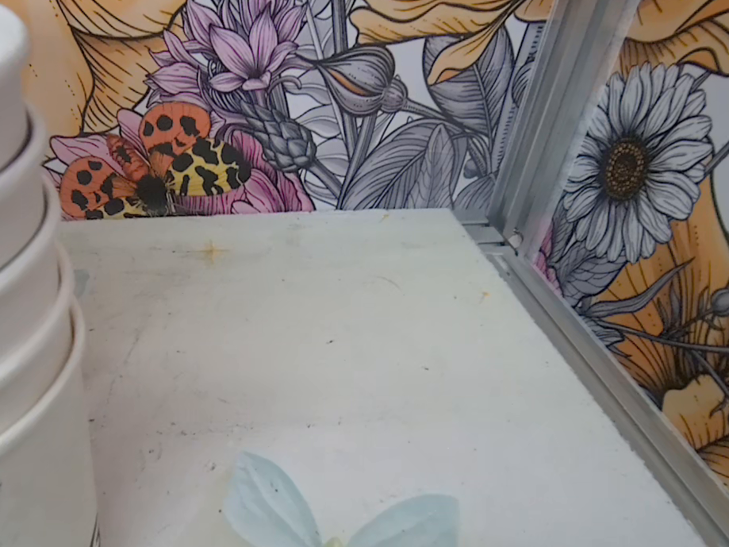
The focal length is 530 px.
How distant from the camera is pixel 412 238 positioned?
435mm

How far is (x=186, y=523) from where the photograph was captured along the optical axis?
0.210m

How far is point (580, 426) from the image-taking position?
0.302 meters

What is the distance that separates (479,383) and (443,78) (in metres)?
0.248

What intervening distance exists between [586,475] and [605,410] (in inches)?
2.09

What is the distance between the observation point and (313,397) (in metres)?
0.284

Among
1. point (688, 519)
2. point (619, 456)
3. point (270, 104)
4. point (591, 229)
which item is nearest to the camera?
point (688, 519)

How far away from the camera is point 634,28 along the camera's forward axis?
0.438 m

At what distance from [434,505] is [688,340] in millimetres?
224

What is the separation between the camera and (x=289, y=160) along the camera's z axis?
0.456m

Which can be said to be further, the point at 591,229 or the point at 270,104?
the point at 591,229

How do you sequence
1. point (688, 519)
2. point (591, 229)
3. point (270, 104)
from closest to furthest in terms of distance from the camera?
point (688, 519), point (270, 104), point (591, 229)

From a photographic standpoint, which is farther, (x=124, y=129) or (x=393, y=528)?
(x=124, y=129)

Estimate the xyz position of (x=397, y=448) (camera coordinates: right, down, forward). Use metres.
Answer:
(0.015, 0.083, 0.267)

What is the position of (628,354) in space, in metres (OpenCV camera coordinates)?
(0.184, 0.059, 0.424)

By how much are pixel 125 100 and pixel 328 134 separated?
0.161 m

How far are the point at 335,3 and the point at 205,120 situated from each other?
120 millimetres

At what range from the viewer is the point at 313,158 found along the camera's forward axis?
46.2 cm

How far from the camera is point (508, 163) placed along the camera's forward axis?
20.08 inches

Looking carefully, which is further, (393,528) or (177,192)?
(177,192)

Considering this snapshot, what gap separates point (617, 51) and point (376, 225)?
0.652 feet

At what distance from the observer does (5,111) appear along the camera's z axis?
0.328 ft

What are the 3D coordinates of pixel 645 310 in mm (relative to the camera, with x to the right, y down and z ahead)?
(188, 28, 414)
